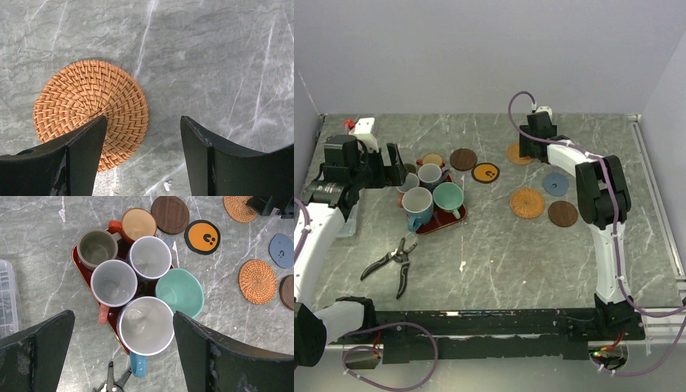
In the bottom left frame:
- How far forward along the approach axis does the cups at (113,283) sit relative to the gripper's fingertips? Measure in cm. Roughly is fine. Answer in a sentence.
- I'd say 15 cm.
